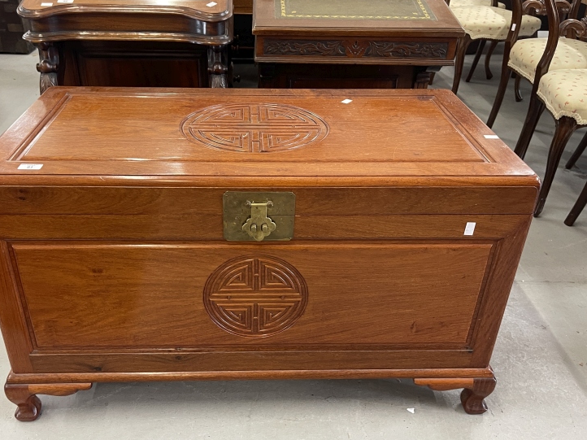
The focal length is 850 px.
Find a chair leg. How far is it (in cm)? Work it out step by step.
Pixel: (554, 157)
Endpoints: (535, 216), (568, 116)
Size in pixels = √((568 - 535)² + (216 - 116)²) = 105 px
Real size ≈ 29.9 cm
Depth = focal length · real size / size in pixels = 850 · 29.9 / 105 = 242.0 cm
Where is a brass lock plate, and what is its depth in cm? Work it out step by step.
Pixel: (258, 215)
Endpoints: (223, 217), (295, 215)
Size in pixels = √((295 - 223)² + (217 - 215)²) = 72 px
Real size ≈ 13.2 cm
Depth = focal length · real size / size in pixels = 850 · 13.2 / 72 = 155.8 cm
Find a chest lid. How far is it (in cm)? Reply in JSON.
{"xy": [249, 140], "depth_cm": 165.9}
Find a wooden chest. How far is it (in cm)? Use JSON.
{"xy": [249, 237], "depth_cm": 157.4}
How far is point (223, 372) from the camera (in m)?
1.717
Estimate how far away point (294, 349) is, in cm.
170.3
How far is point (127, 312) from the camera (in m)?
1.644
